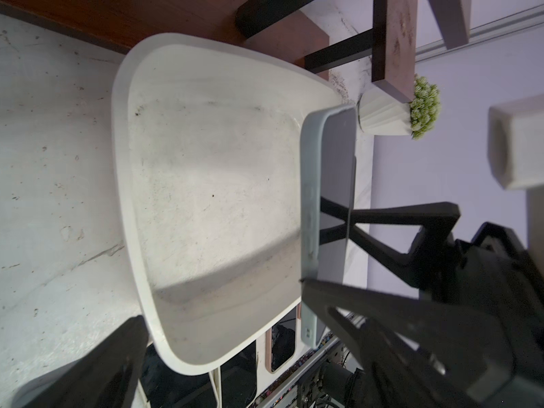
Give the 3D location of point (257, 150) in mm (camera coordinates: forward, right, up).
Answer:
(350, -23, 77)

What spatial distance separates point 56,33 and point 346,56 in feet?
1.137

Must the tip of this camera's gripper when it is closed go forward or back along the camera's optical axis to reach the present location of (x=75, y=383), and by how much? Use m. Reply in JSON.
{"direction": "back", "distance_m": 0.038}

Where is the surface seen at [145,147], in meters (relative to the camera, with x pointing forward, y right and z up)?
(0.226, -0.131, 0.054)

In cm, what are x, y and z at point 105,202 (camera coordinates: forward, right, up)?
(20.4, -15.6, 0.1)

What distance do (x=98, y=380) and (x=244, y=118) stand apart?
30.9 cm

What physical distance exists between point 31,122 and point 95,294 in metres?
0.145

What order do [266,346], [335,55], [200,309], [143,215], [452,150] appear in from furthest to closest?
[452,150]
[266,346]
[335,55]
[200,309]
[143,215]

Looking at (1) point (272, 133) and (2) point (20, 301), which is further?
(1) point (272, 133)

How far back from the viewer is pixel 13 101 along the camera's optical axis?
0.155 meters

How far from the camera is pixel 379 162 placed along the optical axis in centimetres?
75.6

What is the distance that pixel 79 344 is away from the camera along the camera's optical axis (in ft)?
0.644

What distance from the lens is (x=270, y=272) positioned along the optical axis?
36.9 centimetres

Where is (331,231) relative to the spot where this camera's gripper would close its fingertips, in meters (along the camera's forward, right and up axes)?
(0.058, 0.045, 0.032)

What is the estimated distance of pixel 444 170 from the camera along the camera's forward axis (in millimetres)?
662

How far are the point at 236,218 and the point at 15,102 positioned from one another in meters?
0.238

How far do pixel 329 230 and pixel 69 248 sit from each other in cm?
21.5

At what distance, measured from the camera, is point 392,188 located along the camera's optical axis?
0.738 m

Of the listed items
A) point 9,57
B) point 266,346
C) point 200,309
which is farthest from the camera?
point 266,346

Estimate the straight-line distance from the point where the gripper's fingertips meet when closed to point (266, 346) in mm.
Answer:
354

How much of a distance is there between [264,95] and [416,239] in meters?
0.247

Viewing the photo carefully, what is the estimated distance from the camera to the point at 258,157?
0.353 m

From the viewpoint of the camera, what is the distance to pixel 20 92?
158 mm

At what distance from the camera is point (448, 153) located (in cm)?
65.5

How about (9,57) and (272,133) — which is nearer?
(9,57)

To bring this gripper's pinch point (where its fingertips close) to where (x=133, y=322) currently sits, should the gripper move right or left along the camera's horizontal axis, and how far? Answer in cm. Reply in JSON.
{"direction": "left", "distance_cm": 4.6}
